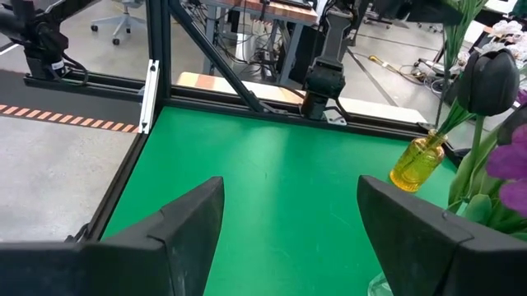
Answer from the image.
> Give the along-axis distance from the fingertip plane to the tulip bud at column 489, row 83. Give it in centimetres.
8.4 cm
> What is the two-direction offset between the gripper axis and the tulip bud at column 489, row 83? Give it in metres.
right: 0.141 m and up: 0.033 m
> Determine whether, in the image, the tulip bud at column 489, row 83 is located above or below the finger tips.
above
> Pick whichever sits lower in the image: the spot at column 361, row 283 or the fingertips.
the spot at column 361, row 283
